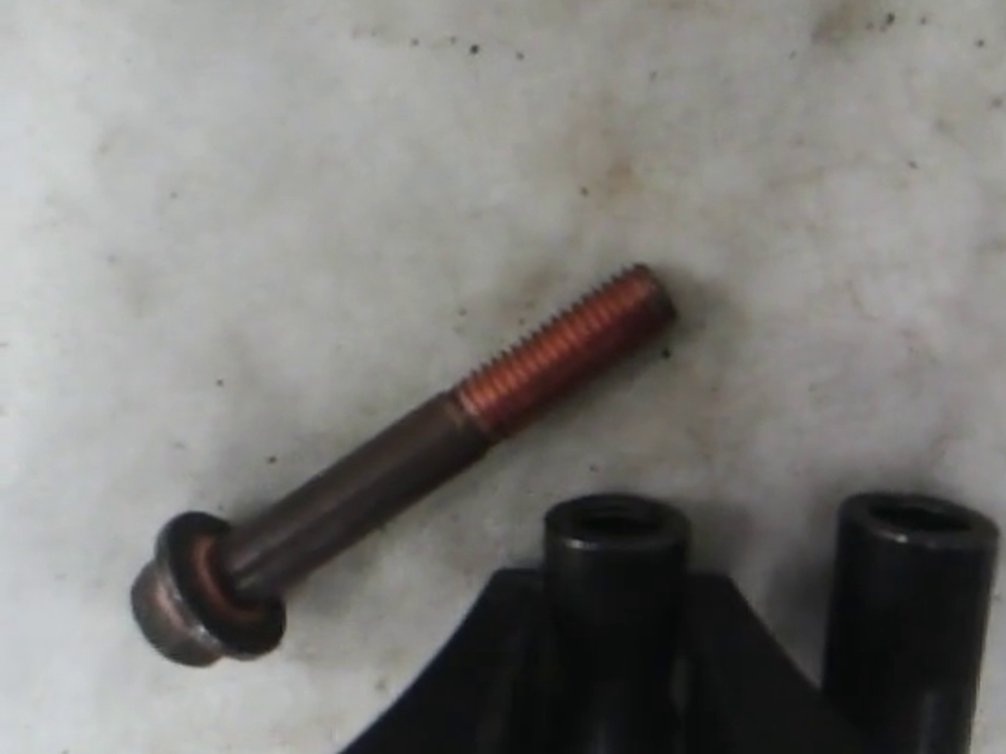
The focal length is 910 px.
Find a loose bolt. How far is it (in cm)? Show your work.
Position in the image: (401, 461)
Endpoints: (141, 630), (586, 383)
Span in the image = sqrt((586 - 141)^2 + (630 - 383)^2) = 509 px
Real span ≈ 6.0 cm
Depth = focal length * real span / span in the image = 910 * 6.0 / 509 = 10.7 cm
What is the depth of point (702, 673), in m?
0.096
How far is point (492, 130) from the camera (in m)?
0.107
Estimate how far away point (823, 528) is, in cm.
11.6
